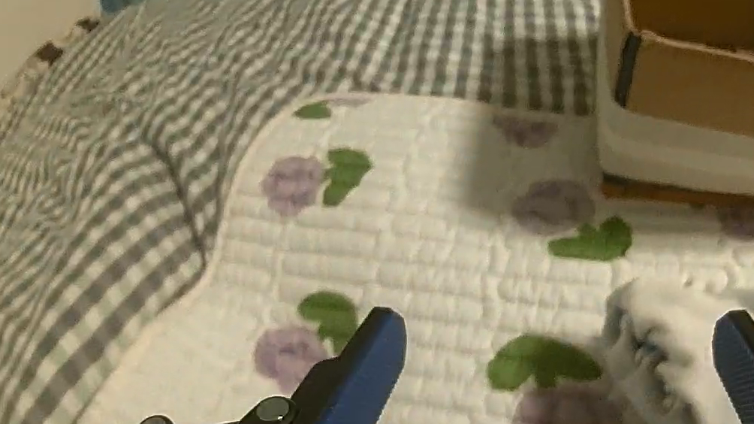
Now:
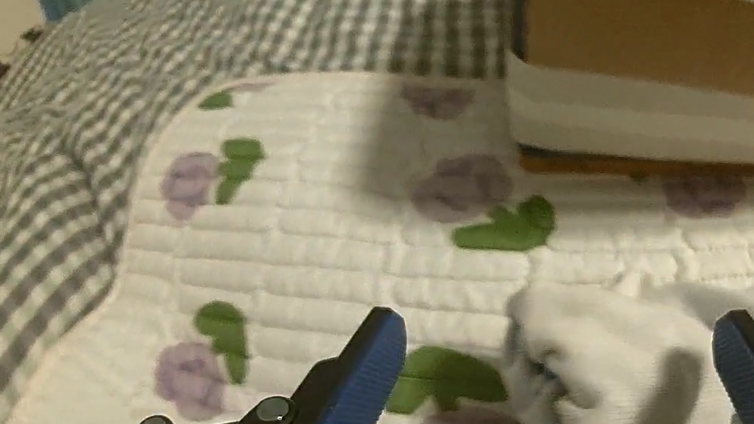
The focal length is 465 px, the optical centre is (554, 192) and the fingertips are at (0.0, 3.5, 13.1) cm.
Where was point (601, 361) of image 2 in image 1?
[692, 335]
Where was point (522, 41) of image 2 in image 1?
[626, 93]
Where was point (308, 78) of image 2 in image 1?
[403, 99]
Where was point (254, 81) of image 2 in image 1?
[348, 97]
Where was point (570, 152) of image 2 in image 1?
[647, 182]
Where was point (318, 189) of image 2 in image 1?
[426, 199]
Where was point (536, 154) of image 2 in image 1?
[617, 182]
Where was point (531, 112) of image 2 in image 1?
[620, 147]
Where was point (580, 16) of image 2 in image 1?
[672, 78]
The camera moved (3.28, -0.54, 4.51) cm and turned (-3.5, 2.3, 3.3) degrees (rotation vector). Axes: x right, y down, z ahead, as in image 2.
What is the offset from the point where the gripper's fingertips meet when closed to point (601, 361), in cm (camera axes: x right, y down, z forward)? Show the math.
Match in image 1: (692, 335)
Lens distortion: too large to triangulate
Estimated depth ~ 11.6 cm
Right of the camera ~ 1.2 cm
Down from the camera ~ 4.4 cm
From the fingertips = (right, down, depth) - fingertips = (1.2, 4.4, 11.6) - (0.0, 3.5, 13.1) = (1.2, 0.9, -1.5) cm
Between the fingers? yes
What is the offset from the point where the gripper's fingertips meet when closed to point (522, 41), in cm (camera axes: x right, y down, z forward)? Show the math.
Match in image 1: (626, 93)
Lens distortion: small
Without the rotation = (626, 93) rotated by (3.5, -2.3, -3.3) degrees = (601, 60)
Disparity in x = 601 - 522 = 79 px
Pixels from centre = 601 - 554 = 47 px
Depth = (focal length * move right - pixels from centre * move ahead) / disparity = (465 * 3.28 - 47 * 4.51) / 79 = (1525.2 - 211.97) / 79 = 1313.23 / 79 = 16.6 cm
Right of the camera ~ -1.2 cm
Down from the camera ~ -5.7 cm
From the fingertips = (right, down, depth) - fingertips = (-1.2, -5.7, 16.6) - (0.0, 3.5, 13.1) = (-1.2, -9.2, 3.5) cm
Between the fingers? no
